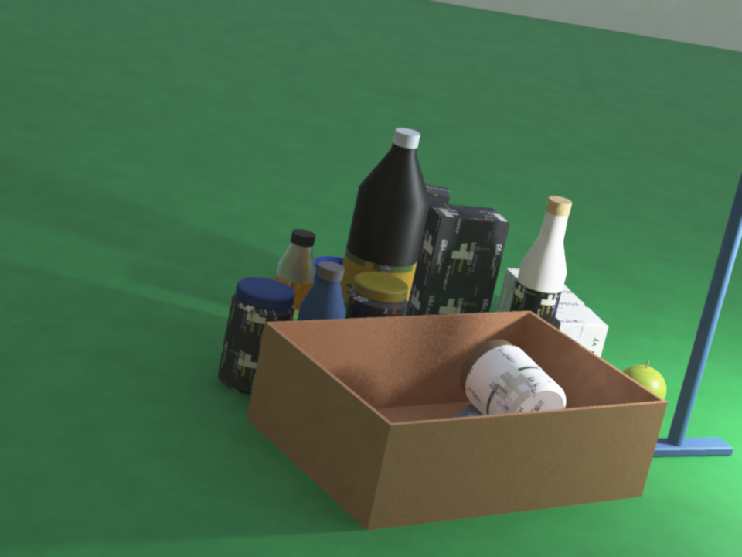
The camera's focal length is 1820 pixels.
Query: camera to the point at (474, 254) distance pls
No need to be exact.
Result: 2.4 metres.
Query: How far are the jar near (250, 328) and the box near (457, 261) from each other? No need to be exact.
Result: 0.4 metres.
Query: Guess how far the box near (457, 261) is from the lens. No need to be exact.
Result: 2.4 metres.
Query: Camera-to-jar near (250, 328) range? No need to be exact.
Result: 2.1 metres.
Query: In three-dimensional space, how far apart are the point at (421, 506) and the point at (410, 251)? No need to be exact.
Result: 0.4 metres.
Query: Work out how far the point at (474, 403) is from the camera's viewpoint. No need to be exact.
Result: 2.1 metres.
